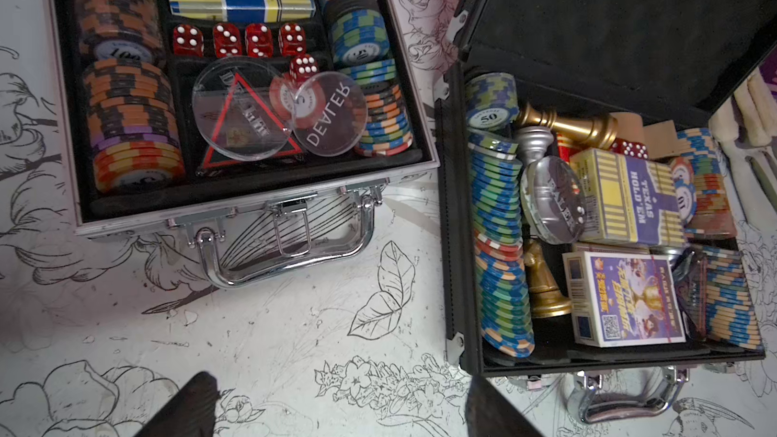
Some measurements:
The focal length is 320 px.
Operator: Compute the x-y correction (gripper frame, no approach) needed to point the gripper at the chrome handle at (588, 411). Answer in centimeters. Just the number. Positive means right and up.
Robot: [18.2, -14.5]
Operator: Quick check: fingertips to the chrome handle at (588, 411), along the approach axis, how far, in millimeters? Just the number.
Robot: 87
